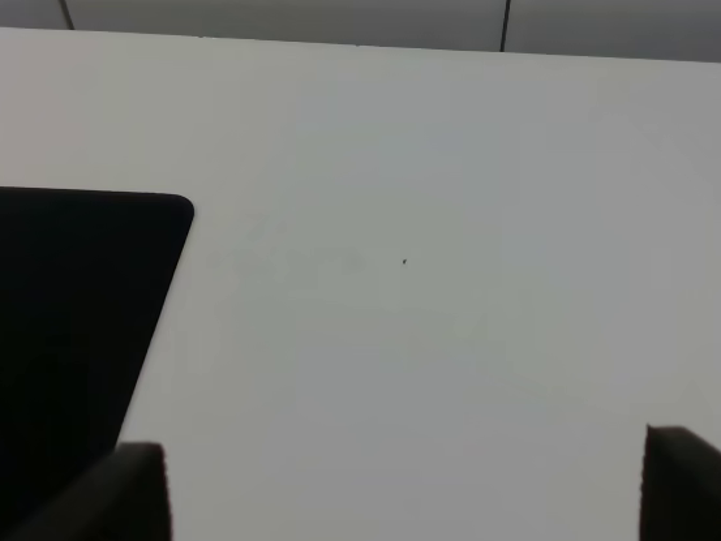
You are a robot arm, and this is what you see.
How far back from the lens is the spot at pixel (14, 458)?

about 365 millimeters

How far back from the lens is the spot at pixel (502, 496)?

about 355 millimeters

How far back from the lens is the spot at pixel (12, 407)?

about 386 millimeters

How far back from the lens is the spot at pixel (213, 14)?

about 692 millimeters

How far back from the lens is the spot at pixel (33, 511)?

about 96 millimeters

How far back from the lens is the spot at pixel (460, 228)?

about 477 millimeters

